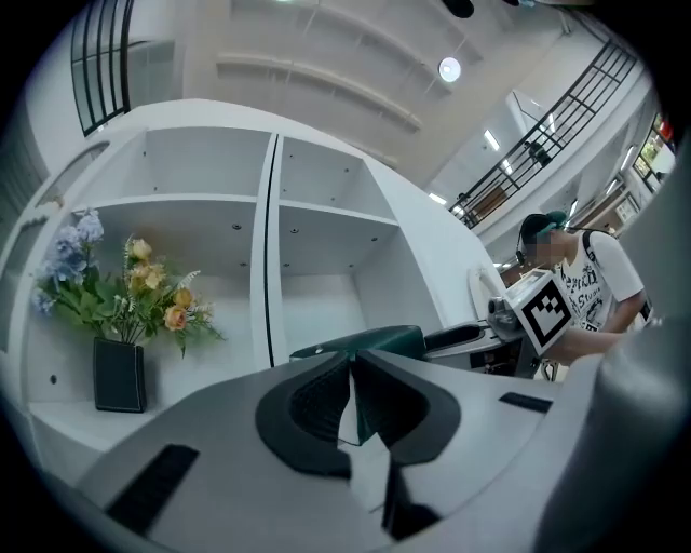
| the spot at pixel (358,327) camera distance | 18.5 inches |
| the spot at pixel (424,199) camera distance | 55.0 inches |
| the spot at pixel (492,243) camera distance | 111.0 inches |
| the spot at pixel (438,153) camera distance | 142.6 inches |
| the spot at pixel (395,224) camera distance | 13.8 inches |
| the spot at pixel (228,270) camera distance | 13.7 inches |
